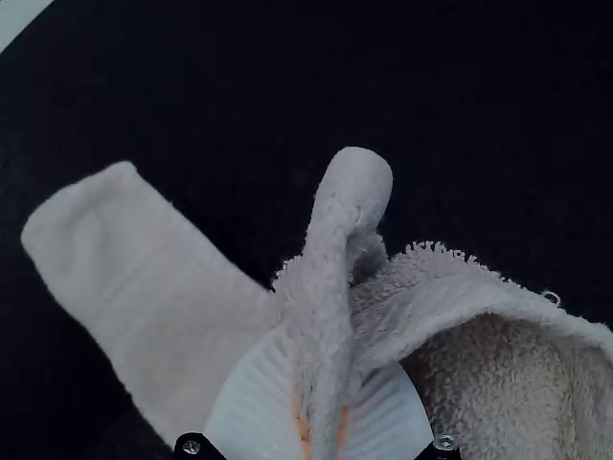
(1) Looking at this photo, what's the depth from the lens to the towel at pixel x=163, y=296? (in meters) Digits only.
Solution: 0.265
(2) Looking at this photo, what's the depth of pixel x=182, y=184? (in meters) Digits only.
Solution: 0.315
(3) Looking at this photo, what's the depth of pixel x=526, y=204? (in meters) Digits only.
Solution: 0.270
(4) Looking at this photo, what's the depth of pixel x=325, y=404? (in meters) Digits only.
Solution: 0.107
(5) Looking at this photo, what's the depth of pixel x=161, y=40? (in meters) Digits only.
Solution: 0.381
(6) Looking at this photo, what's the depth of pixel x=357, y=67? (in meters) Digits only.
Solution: 0.330
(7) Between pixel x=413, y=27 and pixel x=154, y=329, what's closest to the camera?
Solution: pixel x=154, y=329
